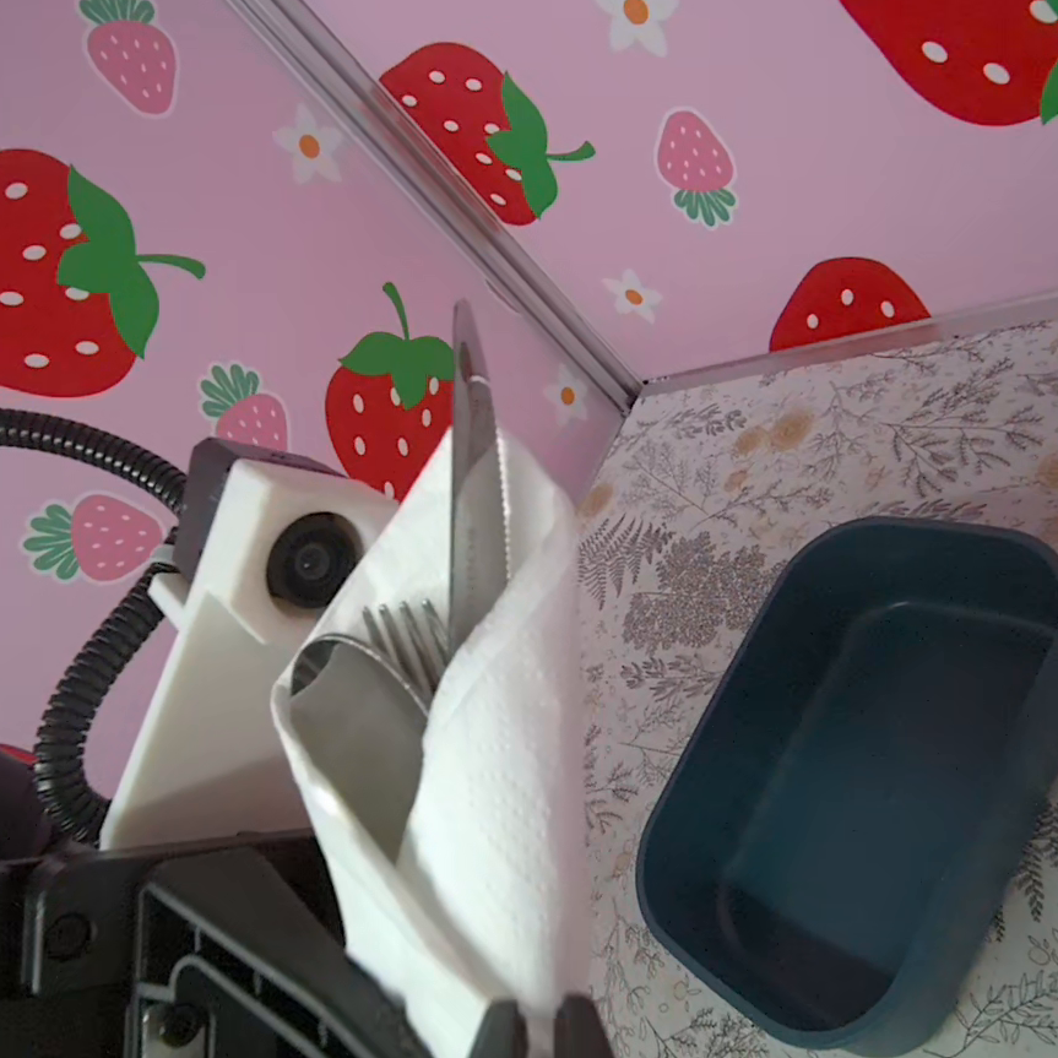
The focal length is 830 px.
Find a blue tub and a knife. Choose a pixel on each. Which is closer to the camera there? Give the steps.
Blue tub: at (1056, 678), depth: about 35.1 cm
Knife: at (479, 484), depth: about 12.3 cm
Comparison: 12.3 < 35.1
Answer: knife
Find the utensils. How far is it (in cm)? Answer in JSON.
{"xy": [433, 625], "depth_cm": 12.5}
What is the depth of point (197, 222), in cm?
68.7
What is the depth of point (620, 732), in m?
0.62
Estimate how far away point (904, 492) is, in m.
0.55
